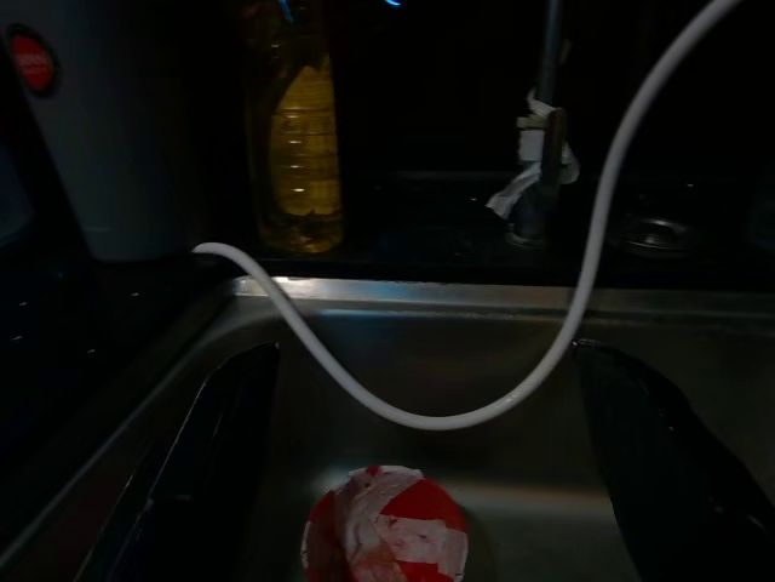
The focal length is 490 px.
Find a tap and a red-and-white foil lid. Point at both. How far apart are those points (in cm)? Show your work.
Tap: at (541, 132), depth ≈ 36.5 cm
Red-and-white foil lid: at (384, 530), depth ≈ 41.2 cm
Difference in the image plane ≈ 34.4 cm
Depth difference = 41.2 − 36.5 = 4.7 cm
Total distance = √(difference in the image plane² + depth difference²) = √(34.4² + 4.7²) = 34.7 cm
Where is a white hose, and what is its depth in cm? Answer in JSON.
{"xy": [395, 415], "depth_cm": 38.1}
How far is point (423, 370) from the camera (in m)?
0.408
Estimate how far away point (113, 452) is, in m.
0.271
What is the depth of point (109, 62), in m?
0.344
